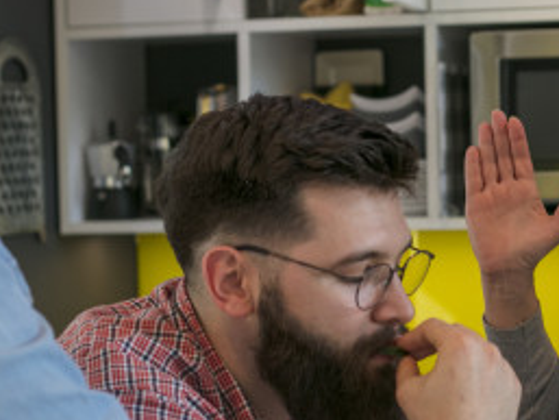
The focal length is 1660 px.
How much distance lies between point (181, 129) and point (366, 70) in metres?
0.46

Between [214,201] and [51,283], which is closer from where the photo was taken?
[214,201]

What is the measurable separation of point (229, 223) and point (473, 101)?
181cm

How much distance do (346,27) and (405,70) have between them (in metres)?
0.39

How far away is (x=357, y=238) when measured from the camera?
1.76 m

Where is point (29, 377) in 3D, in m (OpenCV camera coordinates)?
(-0.16, 0.11, 1.10)

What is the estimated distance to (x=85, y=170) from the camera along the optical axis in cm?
395

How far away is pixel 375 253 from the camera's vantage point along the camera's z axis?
177 cm

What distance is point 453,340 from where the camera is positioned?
169 centimetres

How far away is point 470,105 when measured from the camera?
360 centimetres

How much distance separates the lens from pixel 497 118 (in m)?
2.25

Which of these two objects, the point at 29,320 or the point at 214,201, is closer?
the point at 29,320

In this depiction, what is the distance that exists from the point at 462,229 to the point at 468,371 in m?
2.13

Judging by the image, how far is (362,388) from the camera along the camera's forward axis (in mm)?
1748

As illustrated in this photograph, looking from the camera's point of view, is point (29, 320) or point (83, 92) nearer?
point (29, 320)

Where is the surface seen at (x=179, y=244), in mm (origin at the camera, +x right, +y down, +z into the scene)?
(-112, 39, 1883)

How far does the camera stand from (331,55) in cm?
399

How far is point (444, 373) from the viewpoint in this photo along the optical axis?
5.45 feet

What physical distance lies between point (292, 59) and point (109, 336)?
2269 millimetres

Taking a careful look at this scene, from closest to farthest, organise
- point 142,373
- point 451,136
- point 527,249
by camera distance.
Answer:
point 142,373
point 527,249
point 451,136

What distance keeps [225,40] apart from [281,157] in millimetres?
2329

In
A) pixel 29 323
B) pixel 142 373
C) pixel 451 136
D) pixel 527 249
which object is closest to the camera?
pixel 29 323

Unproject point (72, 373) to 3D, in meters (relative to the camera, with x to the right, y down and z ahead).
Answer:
(-0.14, 0.11, 1.16)
